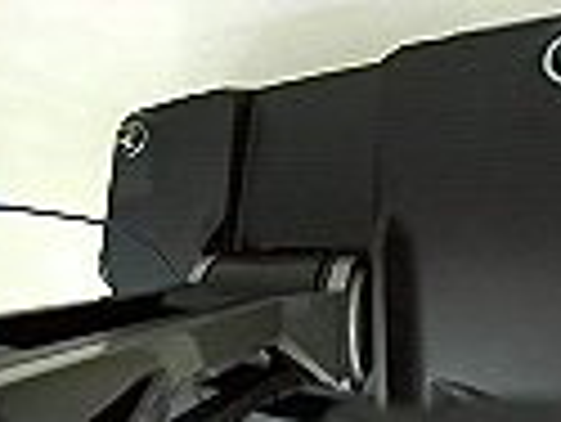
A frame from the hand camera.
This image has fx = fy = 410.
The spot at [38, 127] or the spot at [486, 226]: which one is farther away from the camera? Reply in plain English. Farther: the spot at [38, 127]
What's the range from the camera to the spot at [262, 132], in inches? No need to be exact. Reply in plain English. 22 inches, roughly.
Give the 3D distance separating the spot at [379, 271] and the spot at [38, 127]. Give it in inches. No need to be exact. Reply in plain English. The distance is about 45 inches.
